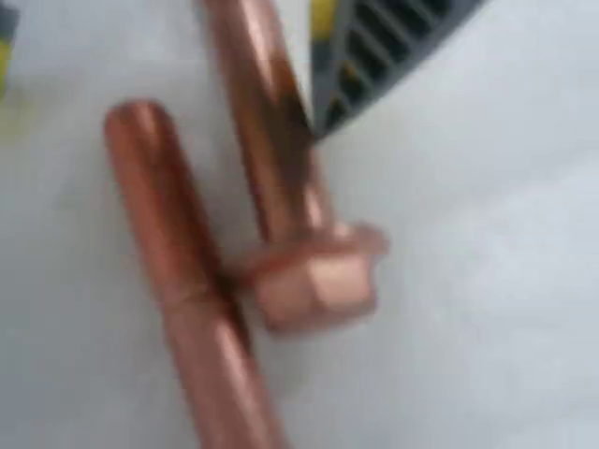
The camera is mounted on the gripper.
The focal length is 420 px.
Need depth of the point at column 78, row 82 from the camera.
About 13.3 cm from the camera.
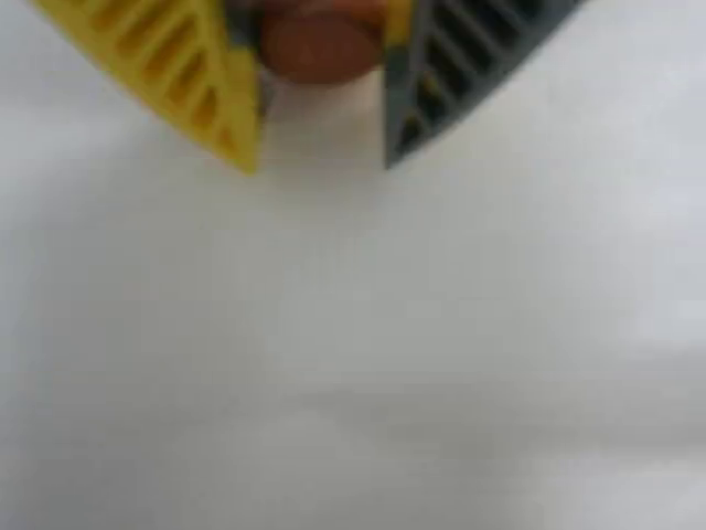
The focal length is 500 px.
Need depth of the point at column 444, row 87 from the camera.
About 8.7 cm from the camera.
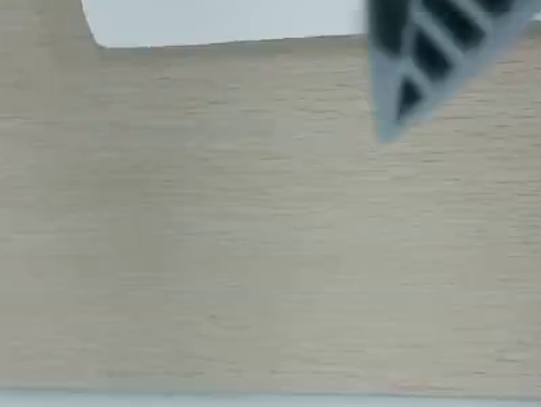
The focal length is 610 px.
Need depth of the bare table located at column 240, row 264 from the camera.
About 36.6 cm from the camera.
